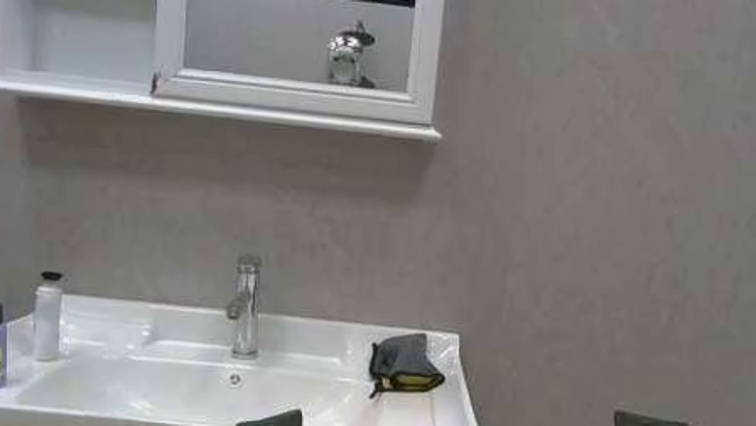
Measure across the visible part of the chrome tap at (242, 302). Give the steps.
Actual size ≈ 19.0 cm
Edges: (241, 357), (244, 256)
Apparent size = √((244 − 241)² + (357 − 256)²) = 101 px
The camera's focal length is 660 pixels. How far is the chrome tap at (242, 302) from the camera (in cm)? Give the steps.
Distance = focal length × actual size ÷ apparent size = 660 × 19.0 ÷ 101 = 124.2 cm
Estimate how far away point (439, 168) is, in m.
1.22
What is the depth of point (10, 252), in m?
1.23
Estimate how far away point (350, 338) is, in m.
1.25
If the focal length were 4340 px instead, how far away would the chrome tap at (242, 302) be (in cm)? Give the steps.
Distance = focal length × actual size ÷ apparent size = 4340 × 19.0 ÷ 101 = 816.4 cm
